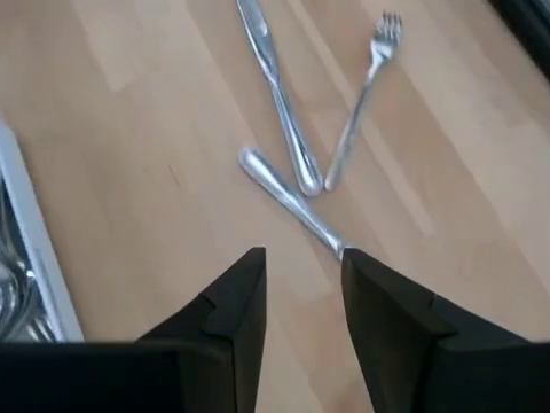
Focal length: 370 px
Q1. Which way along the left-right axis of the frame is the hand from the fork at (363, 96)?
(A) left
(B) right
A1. (A)

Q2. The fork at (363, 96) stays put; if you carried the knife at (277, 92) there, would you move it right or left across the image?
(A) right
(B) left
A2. (A)

